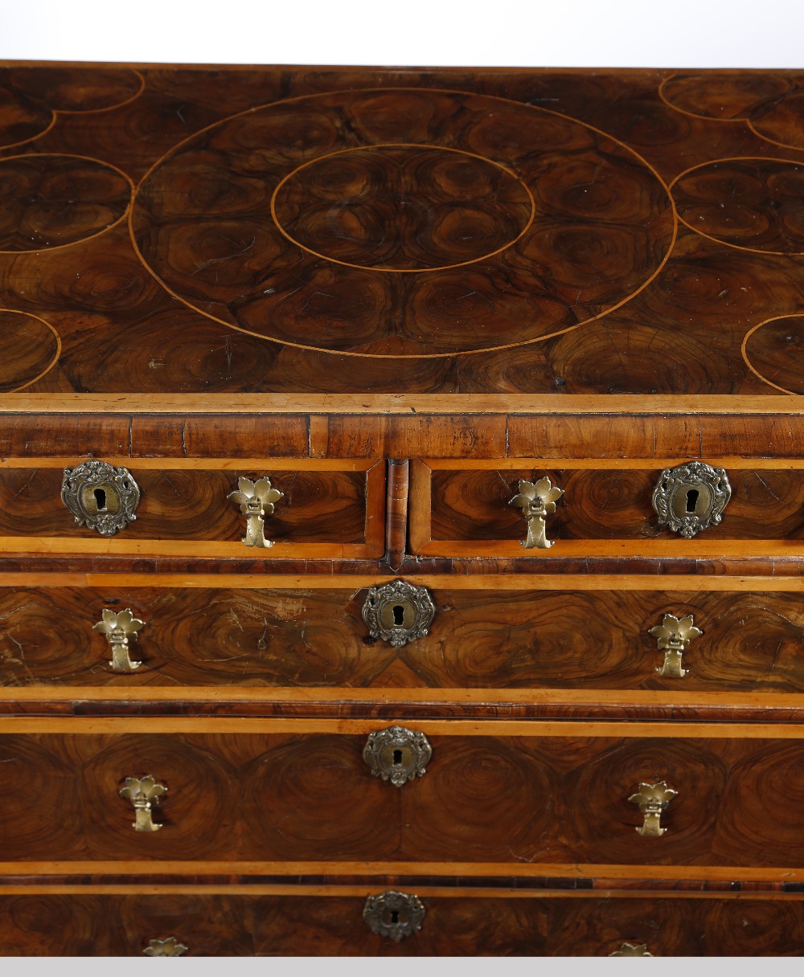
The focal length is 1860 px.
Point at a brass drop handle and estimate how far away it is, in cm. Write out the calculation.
Location: (256, 508)
Opposite edges: (254, 482), (258, 546)
Apparent size = √((258 - 254)² + (546 - 482)²) = 64 px
True size ≈ 5.2 cm
Depth = focal length × true size / apparent size = 1860 × 5.2 / 64 = 151.1 cm
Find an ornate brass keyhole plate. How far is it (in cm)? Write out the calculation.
Location: (691, 497)
Opposite edges: (659, 519), (726, 475)
Apparent size = √((726 - 659)² + (519 - 475)²) = 80 px
True size ≈ 6.5 cm
Depth = focal length × true size / apparent size = 1860 × 6.5 / 80 = 151.1 cm
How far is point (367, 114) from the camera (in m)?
1.82
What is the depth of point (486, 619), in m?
1.59
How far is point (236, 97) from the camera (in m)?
1.84
